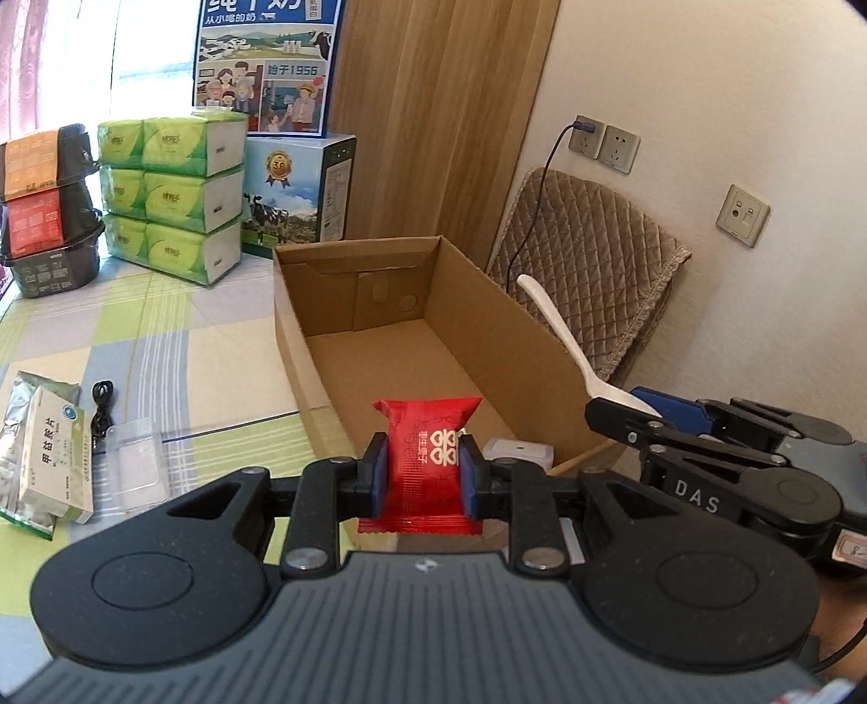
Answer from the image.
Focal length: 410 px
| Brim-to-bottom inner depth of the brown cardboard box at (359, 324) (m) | 0.130 |
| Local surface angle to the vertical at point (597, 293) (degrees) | 8 |
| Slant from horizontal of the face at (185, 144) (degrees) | 87 |
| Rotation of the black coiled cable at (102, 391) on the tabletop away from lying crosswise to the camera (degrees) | 58 |
